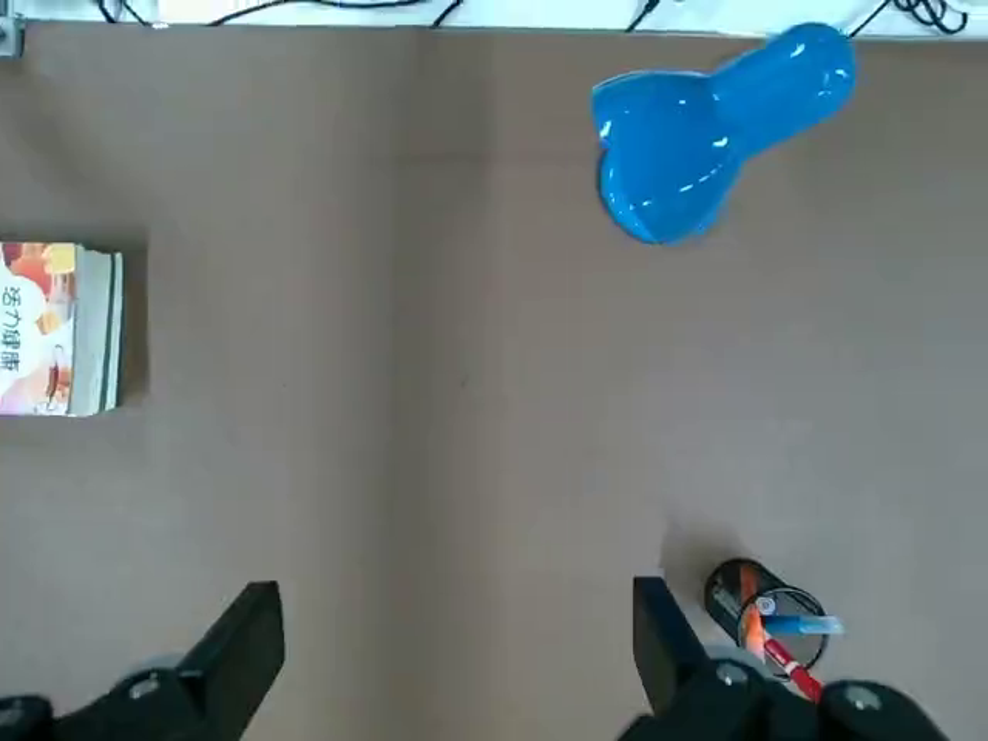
[request] Horizontally speaking, is the blue lamp at (x=676, y=131) right of the tool tip? Write 1 for yes and 0 for no.
[reply] 1
[request] What's the approach distance from the fingertips to the blue lamp at (x=676, y=131)?
[reply] 8.0 inches
